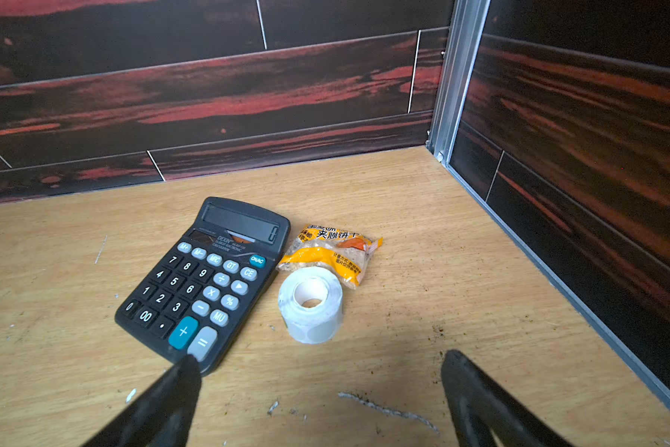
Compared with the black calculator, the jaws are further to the right in the image.
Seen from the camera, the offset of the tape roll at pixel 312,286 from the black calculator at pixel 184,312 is 10.9 cm right, 2.1 cm up and 0.0 cm forward.
